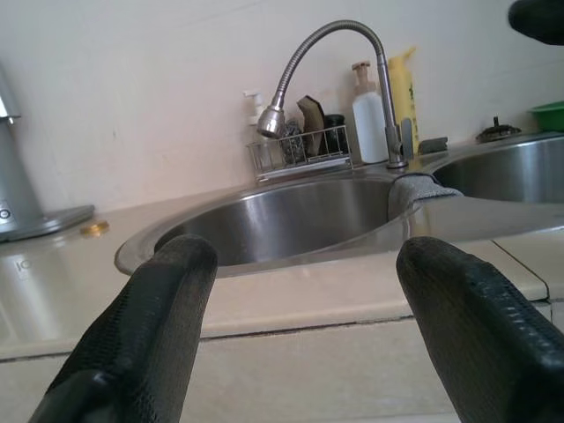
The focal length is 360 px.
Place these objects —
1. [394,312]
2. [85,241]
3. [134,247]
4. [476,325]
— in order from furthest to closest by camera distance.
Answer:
[85,241], [134,247], [394,312], [476,325]

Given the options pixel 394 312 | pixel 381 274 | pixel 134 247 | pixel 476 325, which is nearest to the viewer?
pixel 476 325

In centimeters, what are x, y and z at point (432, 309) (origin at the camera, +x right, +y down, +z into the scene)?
(3.5, 2.3, 8.4)

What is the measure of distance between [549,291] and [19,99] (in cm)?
100.8

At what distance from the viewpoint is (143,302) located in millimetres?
64

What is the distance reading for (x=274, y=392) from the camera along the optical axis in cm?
23.3

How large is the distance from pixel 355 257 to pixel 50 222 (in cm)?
68.4

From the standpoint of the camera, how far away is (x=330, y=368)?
0.729 ft

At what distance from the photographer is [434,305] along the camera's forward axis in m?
0.083

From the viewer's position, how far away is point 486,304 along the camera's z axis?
65 millimetres

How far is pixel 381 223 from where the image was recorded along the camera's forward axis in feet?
1.890

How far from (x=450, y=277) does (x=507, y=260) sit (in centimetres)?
18.3

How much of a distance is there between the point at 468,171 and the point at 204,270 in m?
0.607

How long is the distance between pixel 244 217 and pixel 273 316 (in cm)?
44.3

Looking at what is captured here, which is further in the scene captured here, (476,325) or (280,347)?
(280,347)

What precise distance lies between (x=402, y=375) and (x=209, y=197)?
22.53 inches

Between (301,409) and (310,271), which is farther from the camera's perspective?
(310,271)

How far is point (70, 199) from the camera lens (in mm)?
845

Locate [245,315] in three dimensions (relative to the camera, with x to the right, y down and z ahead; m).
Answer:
(-0.025, 0.068, 0.232)

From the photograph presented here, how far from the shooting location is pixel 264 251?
66.3 centimetres

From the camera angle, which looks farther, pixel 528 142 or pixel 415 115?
pixel 415 115

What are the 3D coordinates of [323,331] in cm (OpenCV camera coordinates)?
(2.4, 7.3, 21.5)

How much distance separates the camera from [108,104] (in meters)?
0.788
